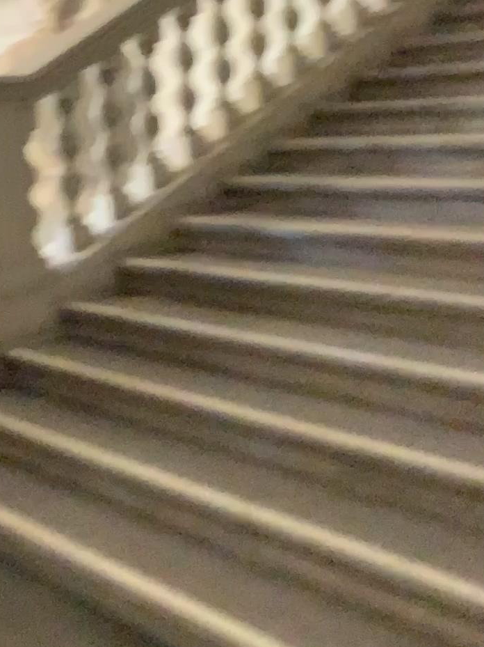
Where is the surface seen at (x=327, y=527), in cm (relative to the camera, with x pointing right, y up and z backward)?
(22, -54, -297)

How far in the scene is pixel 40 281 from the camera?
15.6 feet

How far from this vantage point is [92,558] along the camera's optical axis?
10.3 ft

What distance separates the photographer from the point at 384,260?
161 inches

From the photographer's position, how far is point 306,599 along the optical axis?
2861mm

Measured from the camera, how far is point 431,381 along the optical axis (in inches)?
134

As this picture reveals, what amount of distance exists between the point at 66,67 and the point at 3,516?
219 centimetres

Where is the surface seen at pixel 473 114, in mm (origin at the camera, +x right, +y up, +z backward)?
(998, 903, -4937)

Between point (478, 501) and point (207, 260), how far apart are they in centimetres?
209

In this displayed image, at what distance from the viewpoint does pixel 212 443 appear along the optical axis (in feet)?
11.7

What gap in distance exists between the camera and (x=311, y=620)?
2.75m

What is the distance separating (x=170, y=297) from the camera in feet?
15.0

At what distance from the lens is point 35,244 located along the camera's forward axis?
478cm

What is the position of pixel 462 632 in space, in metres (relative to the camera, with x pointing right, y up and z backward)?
(0.49, -0.69, -2.54)
